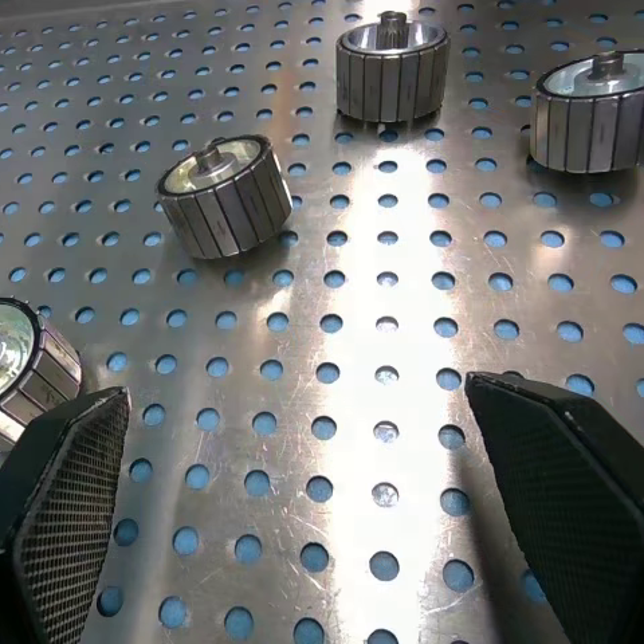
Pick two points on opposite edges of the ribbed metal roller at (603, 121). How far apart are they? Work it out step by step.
Real span ≈ 3.3 cm
Endpoints: (603, 54), (603, 171)
Span in the image = 171 - 54 = 117 px
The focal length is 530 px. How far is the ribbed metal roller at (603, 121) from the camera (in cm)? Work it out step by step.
Depth = focal length × real span / span in the image = 530 × 3.3 / 117 = 14.9 cm
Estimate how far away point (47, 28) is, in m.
0.292
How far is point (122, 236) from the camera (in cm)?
18.0
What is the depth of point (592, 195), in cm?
15.5
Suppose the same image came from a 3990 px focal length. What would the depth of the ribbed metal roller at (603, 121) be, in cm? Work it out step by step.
Depth = focal length × real span / span in the image = 3990 × 3.3 / 117 = 112.5 cm
